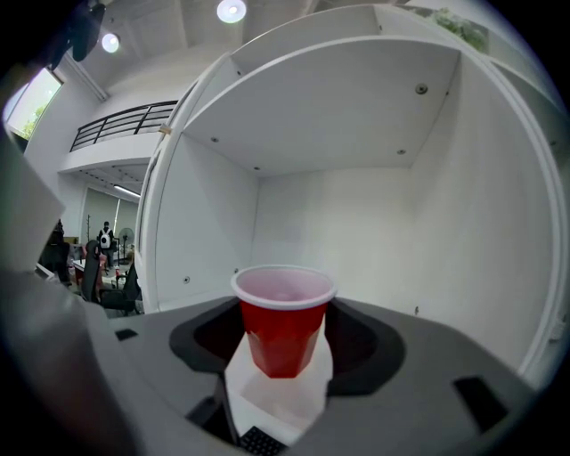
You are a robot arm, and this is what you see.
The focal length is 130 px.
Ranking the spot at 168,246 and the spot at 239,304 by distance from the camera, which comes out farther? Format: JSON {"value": "spot at 168,246"}
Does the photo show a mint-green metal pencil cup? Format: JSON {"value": false}
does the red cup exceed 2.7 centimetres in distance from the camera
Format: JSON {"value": true}
